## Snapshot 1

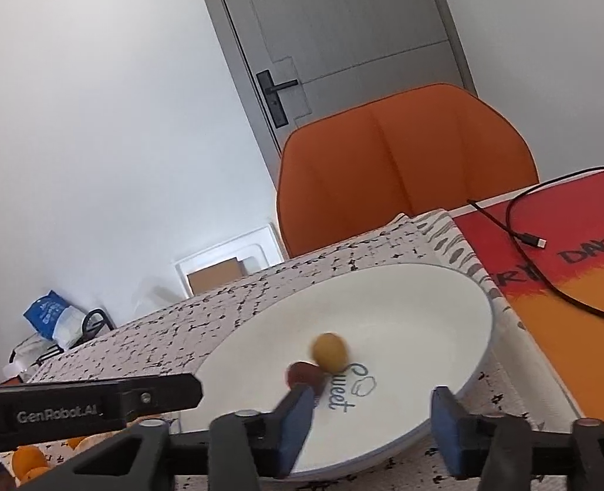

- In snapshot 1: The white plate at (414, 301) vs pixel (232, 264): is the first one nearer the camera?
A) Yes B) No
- A)
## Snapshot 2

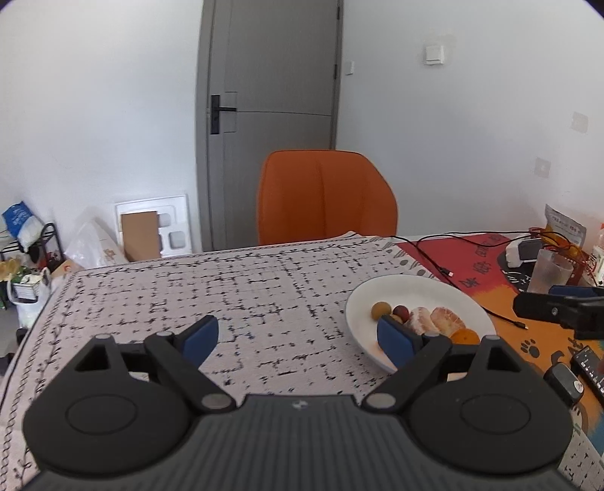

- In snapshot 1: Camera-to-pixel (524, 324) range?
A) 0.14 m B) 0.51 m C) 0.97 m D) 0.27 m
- D)
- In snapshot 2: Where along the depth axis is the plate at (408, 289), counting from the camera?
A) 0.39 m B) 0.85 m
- A)
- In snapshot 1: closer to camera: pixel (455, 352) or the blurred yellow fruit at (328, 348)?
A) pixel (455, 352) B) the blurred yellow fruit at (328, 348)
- A)
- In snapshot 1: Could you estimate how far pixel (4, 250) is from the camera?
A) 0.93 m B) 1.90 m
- B)
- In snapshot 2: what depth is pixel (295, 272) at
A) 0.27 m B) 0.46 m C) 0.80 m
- B)
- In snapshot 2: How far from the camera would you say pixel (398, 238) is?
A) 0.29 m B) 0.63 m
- B)
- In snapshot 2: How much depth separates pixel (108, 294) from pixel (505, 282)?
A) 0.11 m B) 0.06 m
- A)
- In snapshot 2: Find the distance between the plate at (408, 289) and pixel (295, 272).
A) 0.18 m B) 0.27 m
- A)
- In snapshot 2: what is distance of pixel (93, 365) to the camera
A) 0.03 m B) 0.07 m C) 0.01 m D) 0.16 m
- B)
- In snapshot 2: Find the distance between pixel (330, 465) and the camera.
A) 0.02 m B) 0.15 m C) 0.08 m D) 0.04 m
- D)
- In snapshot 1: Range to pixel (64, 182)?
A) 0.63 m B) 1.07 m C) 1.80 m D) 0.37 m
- C)
